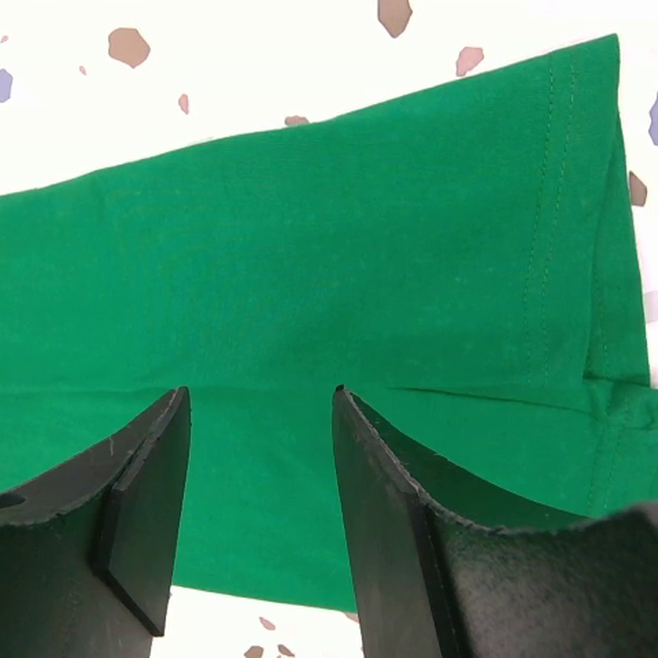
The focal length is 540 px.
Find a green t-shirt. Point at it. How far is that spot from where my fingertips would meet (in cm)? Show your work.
Where the fingertips would meet: pixel (259, 402), depth ≈ 14.9 cm
Green t-shirt: pixel (422, 250), depth ≈ 20.9 cm
Forward = object depth - fingertip depth = 20.9 - 14.9 = 6.0 cm
Right of the fingertips ≈ 6.3 cm
Down from the fingertips ≈ -5.2 cm
Total distance = √(forward² + right² + down²) = √(6.0² + 6.3² + (-5.2)²) = 10.1 cm
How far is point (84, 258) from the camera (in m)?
0.252
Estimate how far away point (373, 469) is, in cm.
9.2
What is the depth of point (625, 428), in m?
0.193
